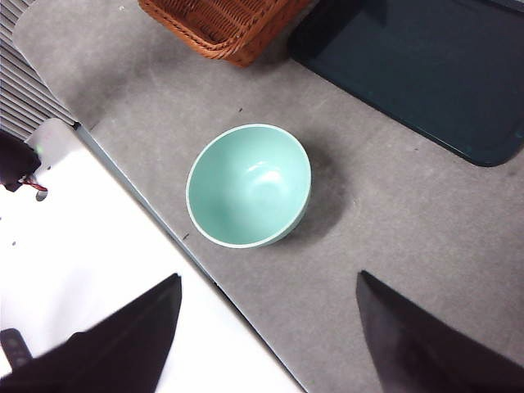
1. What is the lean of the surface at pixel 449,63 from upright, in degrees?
89
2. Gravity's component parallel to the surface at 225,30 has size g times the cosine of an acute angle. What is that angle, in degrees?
89
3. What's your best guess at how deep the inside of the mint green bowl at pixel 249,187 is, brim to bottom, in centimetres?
5.5
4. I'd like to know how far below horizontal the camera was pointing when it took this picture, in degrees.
63
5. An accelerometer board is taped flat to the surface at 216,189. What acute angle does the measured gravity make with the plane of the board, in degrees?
28
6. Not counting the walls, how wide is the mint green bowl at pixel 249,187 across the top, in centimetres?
11.2
